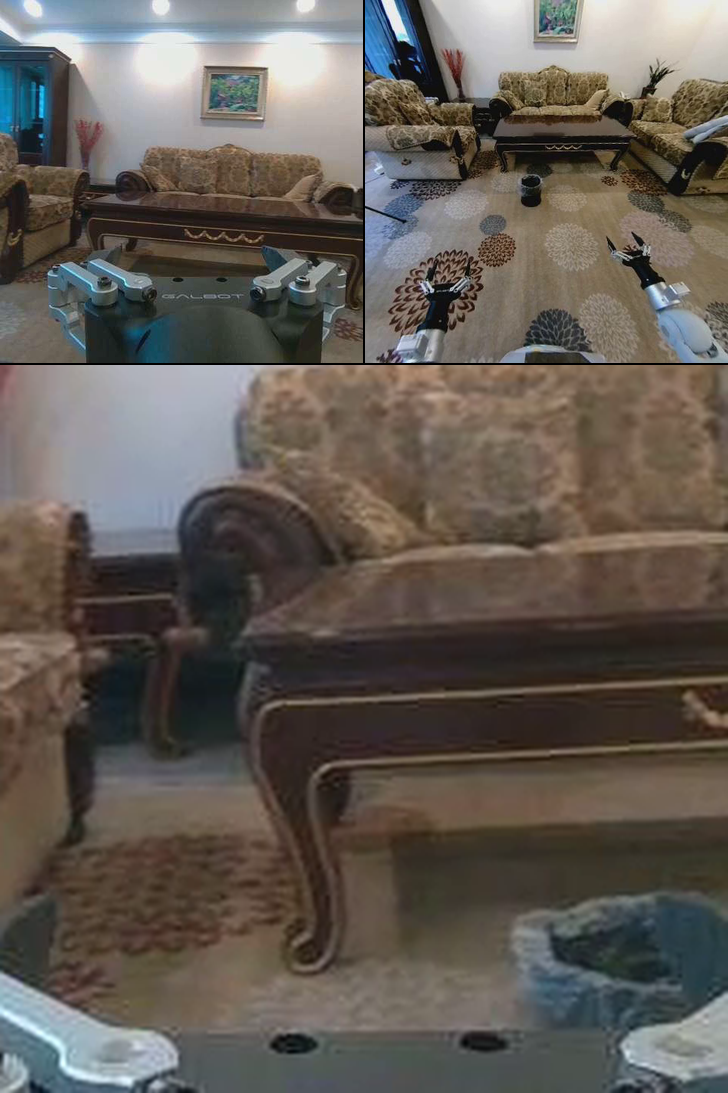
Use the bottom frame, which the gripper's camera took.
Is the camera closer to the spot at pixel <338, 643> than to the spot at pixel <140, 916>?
yes
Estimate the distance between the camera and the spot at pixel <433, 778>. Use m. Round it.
2.8 m
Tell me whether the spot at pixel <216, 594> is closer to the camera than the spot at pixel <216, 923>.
no
